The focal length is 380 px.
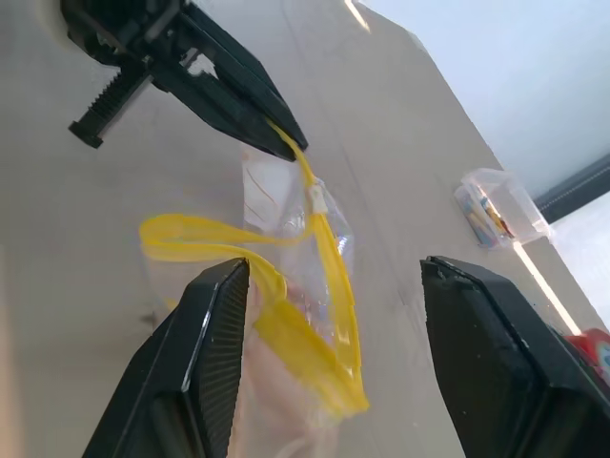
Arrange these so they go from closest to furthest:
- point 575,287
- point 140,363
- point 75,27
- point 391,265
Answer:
point 140,363 < point 75,27 < point 391,265 < point 575,287

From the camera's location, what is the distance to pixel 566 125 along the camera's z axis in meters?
0.816

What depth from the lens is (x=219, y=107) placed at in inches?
6.74

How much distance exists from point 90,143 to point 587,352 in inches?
18.01

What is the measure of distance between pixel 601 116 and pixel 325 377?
95.6 centimetres

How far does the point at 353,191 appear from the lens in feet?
1.148

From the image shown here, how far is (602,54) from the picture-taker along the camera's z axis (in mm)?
773

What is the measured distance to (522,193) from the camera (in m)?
0.493

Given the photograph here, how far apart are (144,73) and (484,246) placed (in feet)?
1.366

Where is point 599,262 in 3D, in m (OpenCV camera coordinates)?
(0.605, 0.070, 0.748)

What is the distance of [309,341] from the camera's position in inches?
4.59

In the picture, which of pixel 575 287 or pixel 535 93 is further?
pixel 535 93

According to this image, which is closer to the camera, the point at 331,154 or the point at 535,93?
the point at 331,154

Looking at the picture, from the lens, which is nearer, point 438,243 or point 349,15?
point 438,243

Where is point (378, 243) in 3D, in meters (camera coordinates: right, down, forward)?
(0.070, 0.014, 0.331)

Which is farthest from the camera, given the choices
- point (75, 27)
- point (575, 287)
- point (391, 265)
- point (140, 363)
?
point (575, 287)

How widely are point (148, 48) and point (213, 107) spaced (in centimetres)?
3.6

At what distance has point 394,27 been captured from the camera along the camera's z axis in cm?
74.3

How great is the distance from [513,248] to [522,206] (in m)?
0.056

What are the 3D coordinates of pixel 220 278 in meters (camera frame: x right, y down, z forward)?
(-0.017, 0.011, 0.082)

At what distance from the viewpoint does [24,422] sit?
13.8 cm

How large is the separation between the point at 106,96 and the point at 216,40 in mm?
56

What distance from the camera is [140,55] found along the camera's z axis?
163 mm
